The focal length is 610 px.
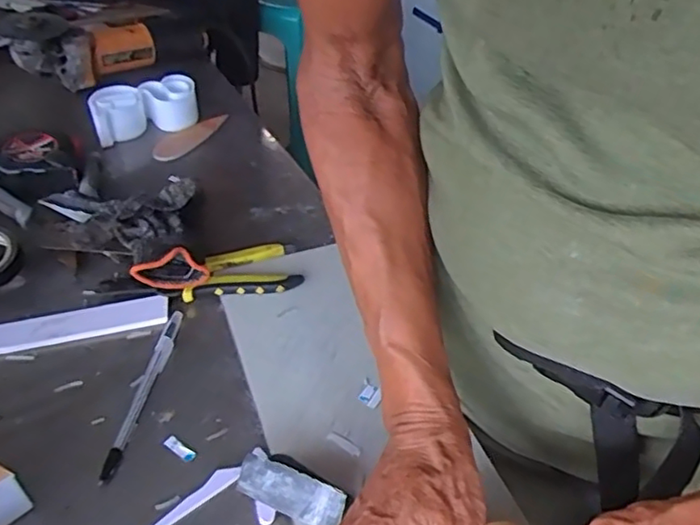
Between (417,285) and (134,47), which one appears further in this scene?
(134,47)

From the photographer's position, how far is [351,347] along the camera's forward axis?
1.653 feet

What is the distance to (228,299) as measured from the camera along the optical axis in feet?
1.790

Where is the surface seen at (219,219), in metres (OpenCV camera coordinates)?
(-0.132, -0.044, 0.631)

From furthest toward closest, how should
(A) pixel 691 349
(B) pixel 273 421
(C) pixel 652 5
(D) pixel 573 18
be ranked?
1. (B) pixel 273 421
2. (A) pixel 691 349
3. (D) pixel 573 18
4. (C) pixel 652 5

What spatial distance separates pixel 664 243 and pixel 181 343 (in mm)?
383

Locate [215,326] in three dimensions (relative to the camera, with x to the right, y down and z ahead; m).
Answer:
(-0.113, 0.054, 0.531)

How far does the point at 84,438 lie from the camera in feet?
1.454

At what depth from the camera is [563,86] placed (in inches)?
11.19

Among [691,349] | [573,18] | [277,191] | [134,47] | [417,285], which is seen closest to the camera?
[573,18]

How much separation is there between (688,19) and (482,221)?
15.0 cm

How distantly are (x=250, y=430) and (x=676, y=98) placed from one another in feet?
1.150

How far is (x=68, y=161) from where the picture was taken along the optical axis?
676 mm

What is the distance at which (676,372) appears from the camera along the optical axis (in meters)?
0.287

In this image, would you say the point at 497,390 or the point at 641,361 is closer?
the point at 641,361

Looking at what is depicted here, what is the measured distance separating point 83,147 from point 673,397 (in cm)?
64.1

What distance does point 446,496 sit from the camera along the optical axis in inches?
12.23

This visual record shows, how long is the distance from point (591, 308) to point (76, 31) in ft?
2.563

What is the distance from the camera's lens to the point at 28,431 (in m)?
0.446

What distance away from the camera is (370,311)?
1.226 feet

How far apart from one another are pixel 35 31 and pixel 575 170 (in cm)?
74.6

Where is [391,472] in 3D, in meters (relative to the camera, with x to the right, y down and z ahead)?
(0.023, 0.111, 0.325)

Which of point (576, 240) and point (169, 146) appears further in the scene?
point (169, 146)
